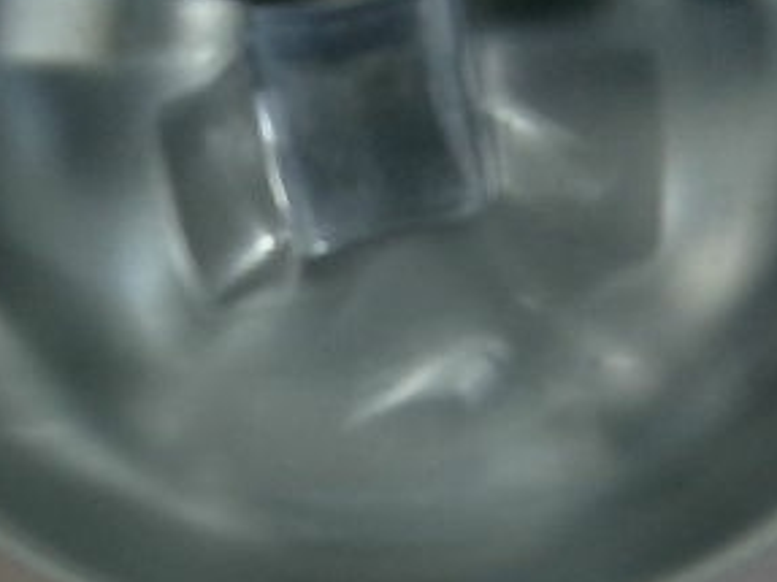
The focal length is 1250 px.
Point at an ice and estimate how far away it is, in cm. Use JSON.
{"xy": [364, 87], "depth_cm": 11.0}
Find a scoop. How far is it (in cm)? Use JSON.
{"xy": [393, 236], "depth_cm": 11.3}
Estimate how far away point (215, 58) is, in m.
0.114
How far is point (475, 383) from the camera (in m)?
0.113
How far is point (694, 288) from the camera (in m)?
0.113
